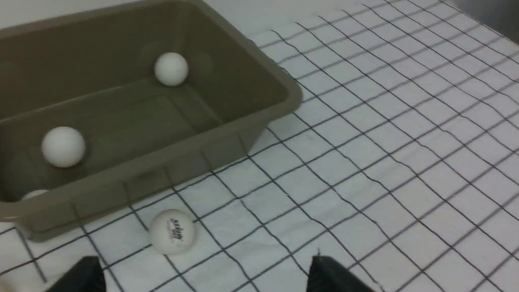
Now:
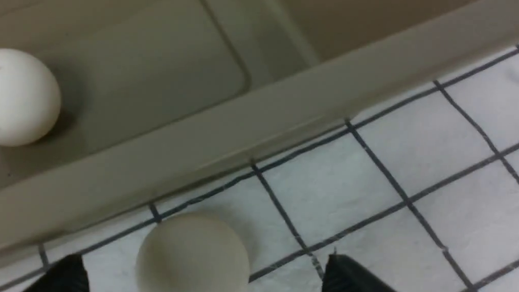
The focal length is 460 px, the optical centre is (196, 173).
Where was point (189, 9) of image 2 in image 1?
[172, 112]
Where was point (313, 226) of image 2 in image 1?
[239, 190]
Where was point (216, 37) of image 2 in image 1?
[187, 123]
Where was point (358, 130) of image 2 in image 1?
[251, 157]
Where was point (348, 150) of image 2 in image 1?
[249, 165]
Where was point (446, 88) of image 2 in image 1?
[284, 142]
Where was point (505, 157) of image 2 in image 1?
[307, 164]
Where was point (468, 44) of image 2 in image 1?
[277, 114]
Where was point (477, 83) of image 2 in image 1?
[295, 139]
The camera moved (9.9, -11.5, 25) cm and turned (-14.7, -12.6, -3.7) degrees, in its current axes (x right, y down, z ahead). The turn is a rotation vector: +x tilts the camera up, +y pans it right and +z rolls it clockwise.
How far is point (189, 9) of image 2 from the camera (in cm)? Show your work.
Same point in image 1: (172, 112)
Lens distortion: small
With the camera's turn undone = (172, 112) rotated by (14.7, 12.6, 3.7) degrees = (285, -16)
Disparity in x = 285 - 189 = 96 px
Pixels from centre = 285 - 196 = 89 px
Depth = (focal length * move right - pixels from centre * move ahead) / disparity = (460 * 9.9 - 89 * 25) / 96 = (4554 - 2225) / 96 = 2329 / 96 = 24.3 cm
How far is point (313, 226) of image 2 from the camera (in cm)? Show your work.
Same point in image 1: (239, 190)
Lens distortion: small
With the camera's turn undone = (239, 190) rotated by (14.7, 12.6, 3.7) degrees = (350, 74)
Disparity in y = 74 - 226 = -152 px
Pixels from centre = 74 - 173 = -99 px
Depth = (focal length * move down - pixels from centre * move ahead) / disparity = (460 * (-11.5) - (-99) * 25) / (-152) = (-5290 - (-2475)) / (-152) = -2815 / (-152) = 18.5 cm
